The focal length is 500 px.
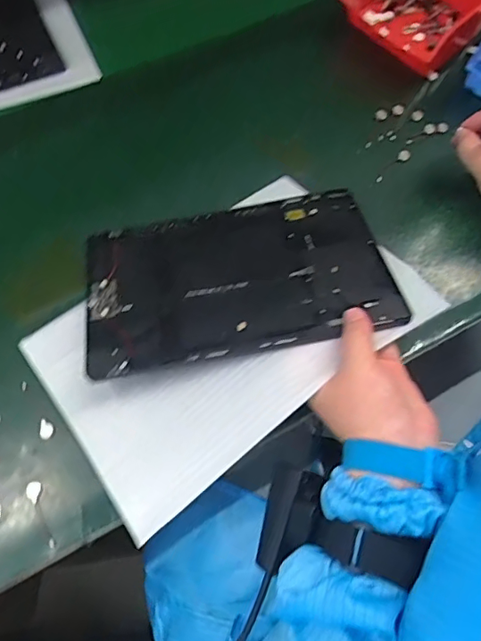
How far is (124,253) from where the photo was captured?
431 mm

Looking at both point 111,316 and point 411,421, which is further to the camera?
point 111,316

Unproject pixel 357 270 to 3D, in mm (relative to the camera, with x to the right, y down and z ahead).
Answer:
(90, -38, 395)

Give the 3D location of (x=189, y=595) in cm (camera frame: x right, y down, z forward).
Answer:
(-4.9, 26.0, 46.8)

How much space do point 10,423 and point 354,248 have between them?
30.4cm

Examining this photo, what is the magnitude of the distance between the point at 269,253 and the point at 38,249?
0.215 meters

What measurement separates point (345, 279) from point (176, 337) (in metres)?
0.137

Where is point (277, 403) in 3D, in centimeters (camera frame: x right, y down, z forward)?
(2.4, 5.7, 34.0)

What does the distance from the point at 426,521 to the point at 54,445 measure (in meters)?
0.267

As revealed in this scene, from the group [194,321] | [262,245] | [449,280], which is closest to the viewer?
[194,321]

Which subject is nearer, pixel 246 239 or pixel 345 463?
pixel 345 463

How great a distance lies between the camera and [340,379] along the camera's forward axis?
0.333m

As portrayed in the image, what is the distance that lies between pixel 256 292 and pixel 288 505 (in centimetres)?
16.0

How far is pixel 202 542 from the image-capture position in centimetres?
49.7

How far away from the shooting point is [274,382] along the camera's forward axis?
0.348 meters

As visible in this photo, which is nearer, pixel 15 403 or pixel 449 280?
pixel 15 403

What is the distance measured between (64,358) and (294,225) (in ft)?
0.728

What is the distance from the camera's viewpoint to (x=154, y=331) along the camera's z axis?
374 millimetres

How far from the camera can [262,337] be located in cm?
36.9

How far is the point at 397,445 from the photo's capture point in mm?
300

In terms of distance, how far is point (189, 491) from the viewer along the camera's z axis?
1.069 ft

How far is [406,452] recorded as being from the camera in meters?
0.299

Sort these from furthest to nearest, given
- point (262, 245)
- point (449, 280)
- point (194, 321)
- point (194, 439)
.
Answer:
point (449, 280)
point (262, 245)
point (194, 321)
point (194, 439)
